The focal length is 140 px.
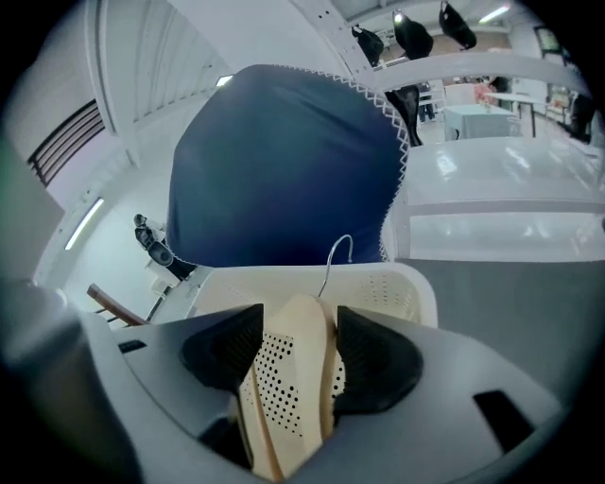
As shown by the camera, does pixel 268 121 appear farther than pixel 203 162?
No

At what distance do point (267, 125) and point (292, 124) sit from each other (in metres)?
0.04

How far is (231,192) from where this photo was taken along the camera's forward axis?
21.5 cm

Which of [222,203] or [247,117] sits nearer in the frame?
[247,117]

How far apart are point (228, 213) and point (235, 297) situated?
0.20 m

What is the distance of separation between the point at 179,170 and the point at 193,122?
100 mm

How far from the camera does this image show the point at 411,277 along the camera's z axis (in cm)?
8.7

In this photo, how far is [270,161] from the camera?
0.574 ft

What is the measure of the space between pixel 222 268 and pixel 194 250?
103mm

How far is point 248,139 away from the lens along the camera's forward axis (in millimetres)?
167

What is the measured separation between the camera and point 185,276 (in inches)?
88.41

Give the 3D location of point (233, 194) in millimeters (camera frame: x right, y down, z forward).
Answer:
(-109, -72, 215)

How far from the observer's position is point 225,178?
20.4 centimetres

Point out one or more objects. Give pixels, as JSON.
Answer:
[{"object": "hanger", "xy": [298, 369]}]

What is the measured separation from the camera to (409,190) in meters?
0.48

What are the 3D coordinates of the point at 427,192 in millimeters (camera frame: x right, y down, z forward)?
(482, -175, 422)

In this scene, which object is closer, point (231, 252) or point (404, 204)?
point (231, 252)

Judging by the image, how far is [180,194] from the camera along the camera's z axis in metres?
0.24
